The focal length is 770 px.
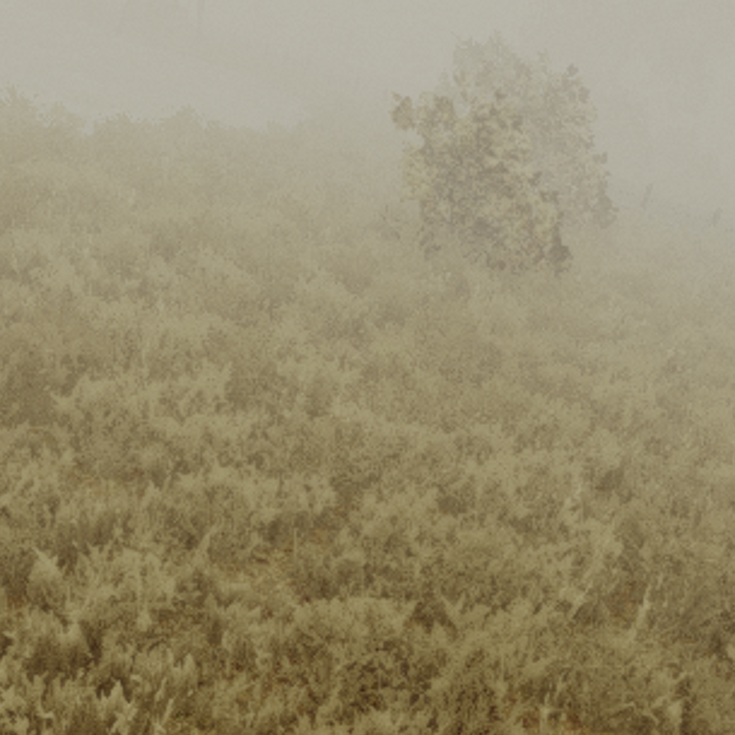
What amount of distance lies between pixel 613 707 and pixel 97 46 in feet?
113

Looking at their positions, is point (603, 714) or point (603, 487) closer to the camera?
point (603, 714)

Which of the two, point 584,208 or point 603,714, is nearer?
point 603,714

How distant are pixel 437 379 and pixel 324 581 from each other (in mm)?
2620

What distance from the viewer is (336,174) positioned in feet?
48.2

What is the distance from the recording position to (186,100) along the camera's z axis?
2457 cm

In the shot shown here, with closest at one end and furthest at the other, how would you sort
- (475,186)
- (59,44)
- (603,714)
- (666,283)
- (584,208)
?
(603,714) → (475,186) → (666,283) → (584,208) → (59,44)

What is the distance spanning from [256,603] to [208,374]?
1763 millimetres

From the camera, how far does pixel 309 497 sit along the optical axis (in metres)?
4.92

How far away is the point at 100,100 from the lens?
2049 centimetres

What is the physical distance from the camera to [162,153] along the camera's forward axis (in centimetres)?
1398

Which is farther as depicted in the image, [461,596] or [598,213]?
[598,213]

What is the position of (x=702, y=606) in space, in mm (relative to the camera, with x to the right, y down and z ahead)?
(2098, 1489, 4557)

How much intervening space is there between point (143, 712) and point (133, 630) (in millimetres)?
399

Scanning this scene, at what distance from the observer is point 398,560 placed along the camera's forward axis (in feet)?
14.5

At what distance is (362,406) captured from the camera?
19.8 feet

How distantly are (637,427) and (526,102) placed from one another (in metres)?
9.73

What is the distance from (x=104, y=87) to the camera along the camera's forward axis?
22764 mm

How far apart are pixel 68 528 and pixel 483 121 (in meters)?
8.30

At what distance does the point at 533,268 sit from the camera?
10.8 metres

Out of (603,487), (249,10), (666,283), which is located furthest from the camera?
(249,10)

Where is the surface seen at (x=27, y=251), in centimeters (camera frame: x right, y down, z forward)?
(-307, -104, 749)
